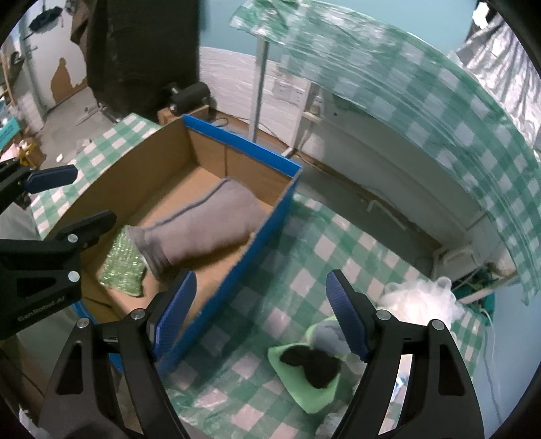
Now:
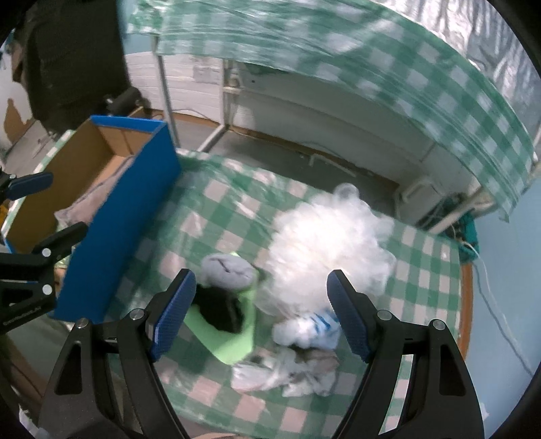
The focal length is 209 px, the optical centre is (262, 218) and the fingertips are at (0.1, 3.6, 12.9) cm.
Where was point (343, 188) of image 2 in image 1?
[440, 279]
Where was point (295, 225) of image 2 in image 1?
[403, 307]
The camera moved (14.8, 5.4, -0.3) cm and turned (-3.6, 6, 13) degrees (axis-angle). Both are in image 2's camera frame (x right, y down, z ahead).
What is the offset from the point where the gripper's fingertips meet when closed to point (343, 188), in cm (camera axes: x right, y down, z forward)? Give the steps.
In image 1: (440, 279)
Lens distortion: too large to triangulate
Depth by eye ≈ 23.7 cm
Right of the camera ≈ 9.7 cm
Down from the camera ≈ -3.7 cm
From the fingertips = (right, down, depth) - fingertips = (9.7, -3.7, 23.7) - (0.1, 3.6, 12.9) = (9.6, -7.3, 10.8) cm
Would the fingertips close on that exact spot? no
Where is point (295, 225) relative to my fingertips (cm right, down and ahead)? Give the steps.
In image 1: (403, 307)
Lens distortion: too large to triangulate
Depth by eye ≈ 23.5 cm
Right of the camera = (x - centre x) × depth / focal length = (295 - 262) × 23.5 / 209 = 3.7 cm
Down from the camera = (y - centre y) × depth / focal length = (225 - 218) × 23.5 / 209 = 0.8 cm
From the fingertips = (right, down, depth) - fingertips = (3.7, 0.8, 23.5) - (0.1, 3.6, 12.9) = (3.6, -2.8, 10.6) cm
Would the fingertips close on that exact spot? no
